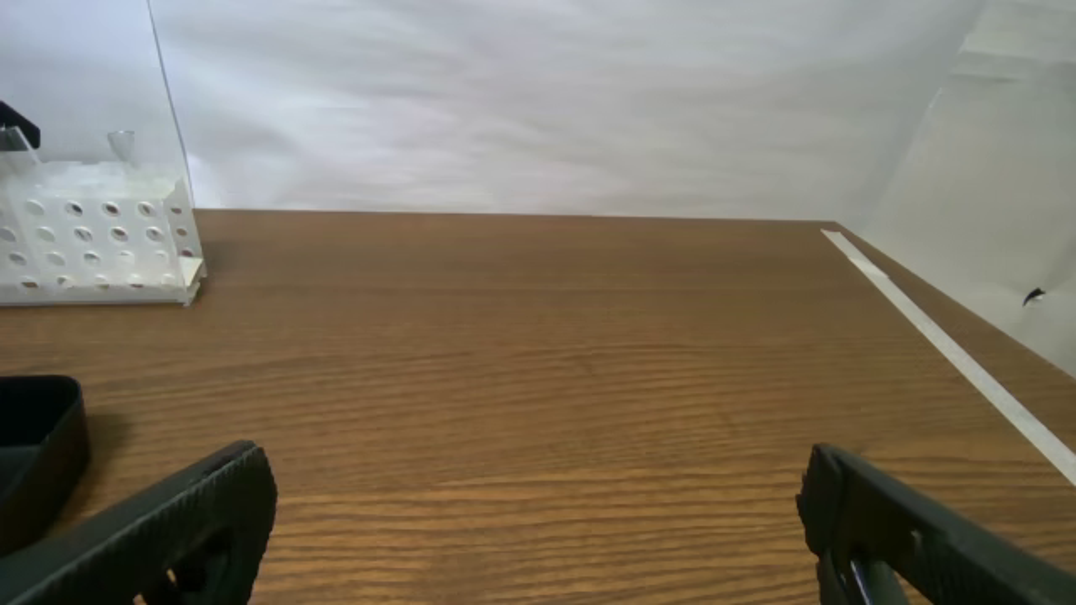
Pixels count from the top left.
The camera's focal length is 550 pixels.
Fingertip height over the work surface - 17.5 cm.
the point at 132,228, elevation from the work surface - 6.4 cm.
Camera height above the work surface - 25.4 cm.
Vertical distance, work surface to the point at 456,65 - 16.0 cm.
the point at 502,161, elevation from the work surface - 6.4 cm.
